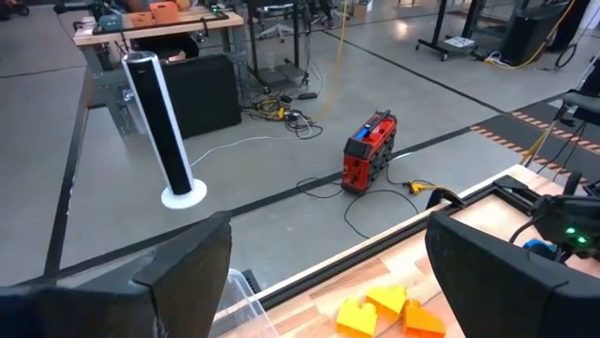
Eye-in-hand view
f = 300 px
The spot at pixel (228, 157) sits 2.4 m from the camera.
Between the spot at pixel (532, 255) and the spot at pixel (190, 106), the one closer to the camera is the spot at pixel (532, 255).
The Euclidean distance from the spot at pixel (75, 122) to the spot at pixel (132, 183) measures 1.3 m.
